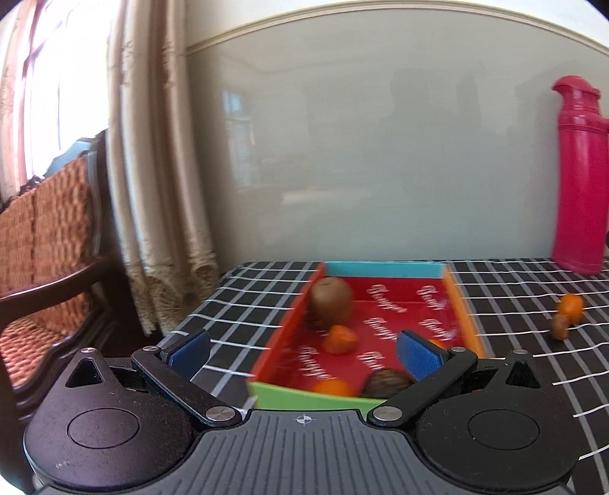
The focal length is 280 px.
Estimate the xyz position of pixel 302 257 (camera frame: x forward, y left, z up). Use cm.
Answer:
(62.0, 0.6, 1.0)

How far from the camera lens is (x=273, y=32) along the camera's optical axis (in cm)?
46.3

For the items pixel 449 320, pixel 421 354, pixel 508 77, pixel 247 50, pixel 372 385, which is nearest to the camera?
pixel 421 354

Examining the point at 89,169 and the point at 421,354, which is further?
the point at 89,169

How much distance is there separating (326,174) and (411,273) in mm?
286

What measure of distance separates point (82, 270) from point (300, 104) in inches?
22.64

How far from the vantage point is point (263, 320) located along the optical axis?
0.37 m

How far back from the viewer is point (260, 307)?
404mm

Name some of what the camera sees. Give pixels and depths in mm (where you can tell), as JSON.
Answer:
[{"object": "loose mandarin", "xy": [571, 307]}, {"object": "wicker chair", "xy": [46, 243]}, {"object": "colourful cardboard tray", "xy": [293, 320], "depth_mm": 266}, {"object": "brown walnut-like fruit", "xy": [386, 382], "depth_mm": 199}, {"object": "orange mandarin", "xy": [340, 340], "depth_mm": 280}, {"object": "small brown fruit", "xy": [560, 326]}]

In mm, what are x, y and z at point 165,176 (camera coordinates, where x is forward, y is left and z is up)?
(534, 297, 183)

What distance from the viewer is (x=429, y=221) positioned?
0.52 m

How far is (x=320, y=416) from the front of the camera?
0.06 metres

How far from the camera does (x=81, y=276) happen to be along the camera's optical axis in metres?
0.46

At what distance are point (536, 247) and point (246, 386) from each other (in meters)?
0.61

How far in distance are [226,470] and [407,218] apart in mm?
550

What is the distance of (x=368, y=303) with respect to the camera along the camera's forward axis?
0.38 metres

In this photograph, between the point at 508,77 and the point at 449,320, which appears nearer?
the point at 449,320

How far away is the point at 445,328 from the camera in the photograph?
0.30 m
